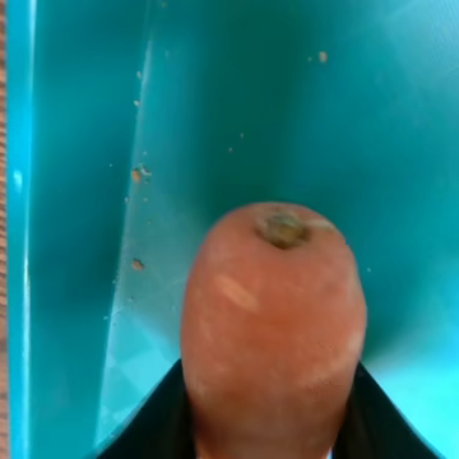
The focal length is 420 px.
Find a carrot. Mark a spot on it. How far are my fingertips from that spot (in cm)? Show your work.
Where the fingertips would meet: pixel (261, 377), depth ~ 9.5 cm
Carrot: pixel (273, 314), depth ~ 6.9 cm
Forward = object depth - fingertip depth = 6.9 - 9.5 = -2.6 cm
Right of the fingertips ~ 0.2 cm
Down from the fingertips ~ -2.0 cm
Straight-line distance = sqrt(forward**2 + right**2 + down**2) = sqrt((-2.6)**2 + 0.2**2 + (-2.0)**2) = 3.3 cm
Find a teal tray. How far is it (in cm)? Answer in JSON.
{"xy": [458, 120], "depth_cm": 7.2}
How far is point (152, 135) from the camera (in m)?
0.08
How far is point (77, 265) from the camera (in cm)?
8.5
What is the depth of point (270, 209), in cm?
7.7
